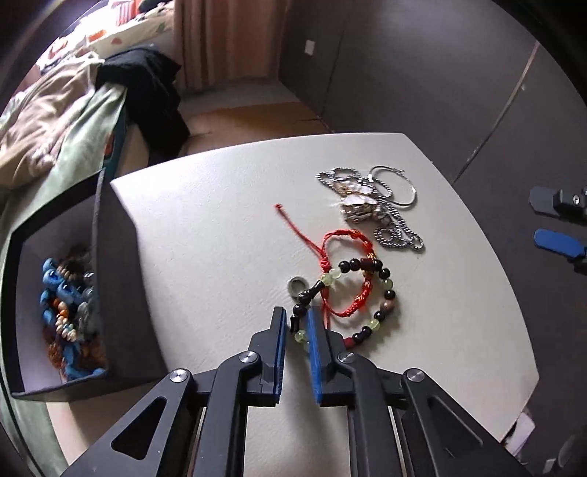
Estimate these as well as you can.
- point (x=401, y=156) range from camera: 218 mm
- point (x=212, y=143) depth from viewpoint: 845 mm
- point (x=378, y=188) z distance from camera: 187 mm
- point (x=146, y=239)/point (x=300, y=369) farther from lens: point (x=146, y=239)
- 3D distance between point (x=146, y=239) and point (x=235, y=257): 69 mm
- farther target (point (x=215, y=158), point (x=235, y=257)): point (x=215, y=158)
